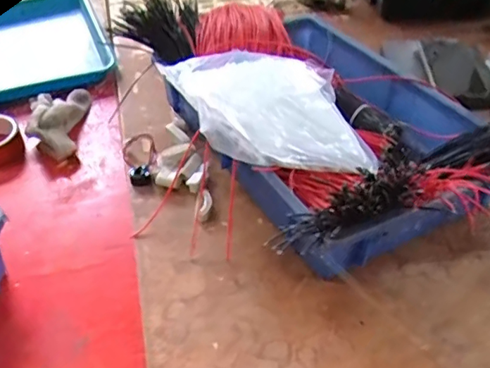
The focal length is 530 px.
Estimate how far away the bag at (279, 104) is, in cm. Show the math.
Endpoints: (156, 63), (377, 167)
True size ≈ 29.2 cm
Apparent size = √((377 - 156)² + (167 - 63)²) = 244 px
Depth = focal length × true size / apparent size = 530 × 29.2 / 244 = 63.4 cm
